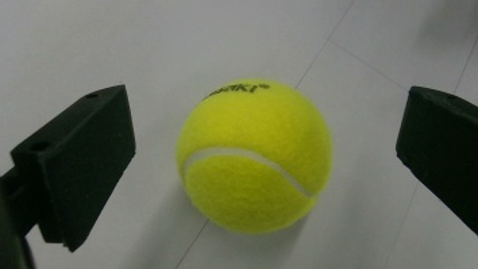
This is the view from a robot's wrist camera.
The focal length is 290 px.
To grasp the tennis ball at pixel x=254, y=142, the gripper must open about 6.1 cm.
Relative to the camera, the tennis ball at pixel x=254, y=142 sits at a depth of 10.1 cm.
